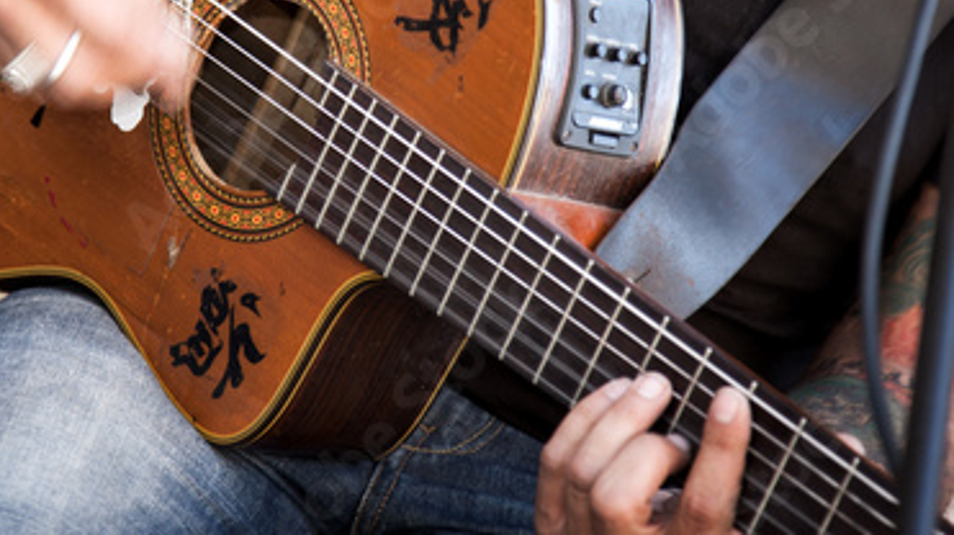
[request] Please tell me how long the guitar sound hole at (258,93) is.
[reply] 0.089 meters end to end.
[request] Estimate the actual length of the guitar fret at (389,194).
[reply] It comes to about 0.060 meters.
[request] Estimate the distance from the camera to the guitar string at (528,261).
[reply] Estimated at 0.789 meters.
